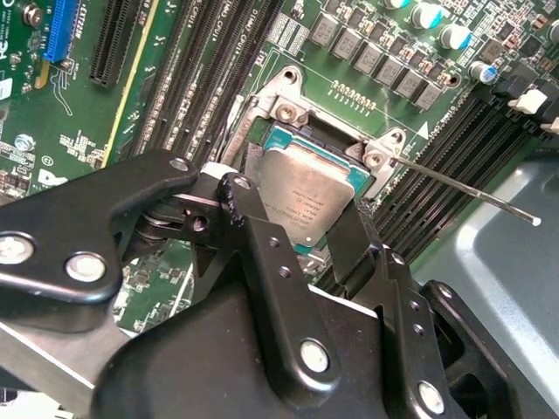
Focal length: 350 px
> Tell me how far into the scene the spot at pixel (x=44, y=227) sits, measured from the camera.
It's 6.3cm away.
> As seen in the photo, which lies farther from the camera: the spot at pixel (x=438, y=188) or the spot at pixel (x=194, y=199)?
The spot at pixel (x=438, y=188) is further away.
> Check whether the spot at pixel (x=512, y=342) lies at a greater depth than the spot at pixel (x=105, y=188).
Yep
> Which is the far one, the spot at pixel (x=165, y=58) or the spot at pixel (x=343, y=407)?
The spot at pixel (x=165, y=58) is more distant.
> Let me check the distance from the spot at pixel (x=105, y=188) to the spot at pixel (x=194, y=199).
Around 2.9cm, point to point.
